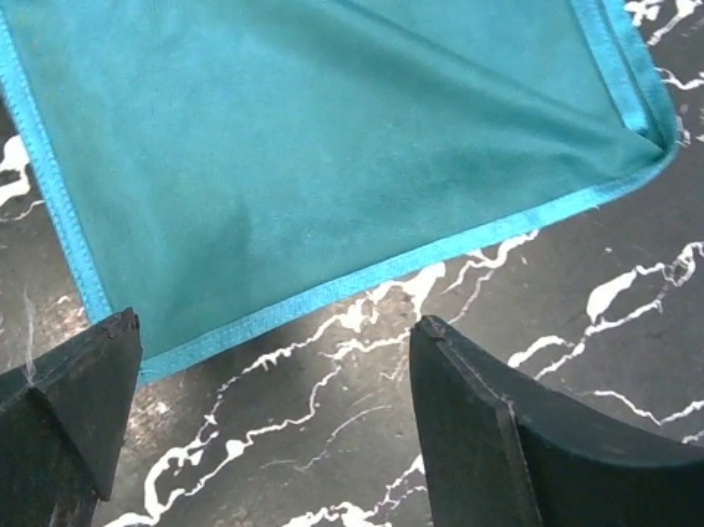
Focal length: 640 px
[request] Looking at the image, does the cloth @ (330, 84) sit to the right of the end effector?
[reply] yep
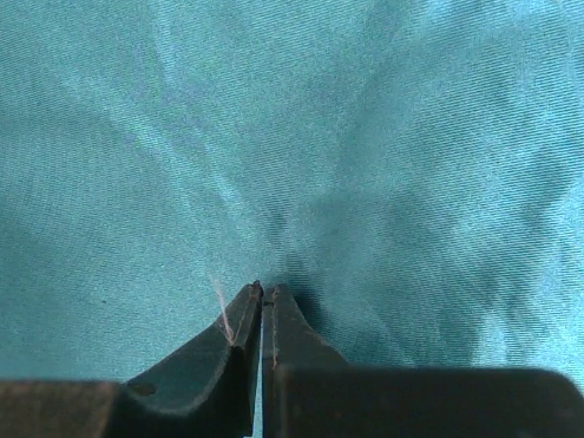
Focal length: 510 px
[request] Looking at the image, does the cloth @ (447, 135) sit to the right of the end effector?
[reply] yep
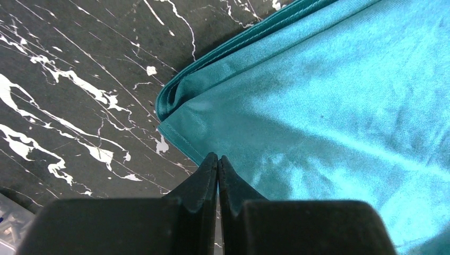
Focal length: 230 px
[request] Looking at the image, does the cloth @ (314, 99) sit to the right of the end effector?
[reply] yep
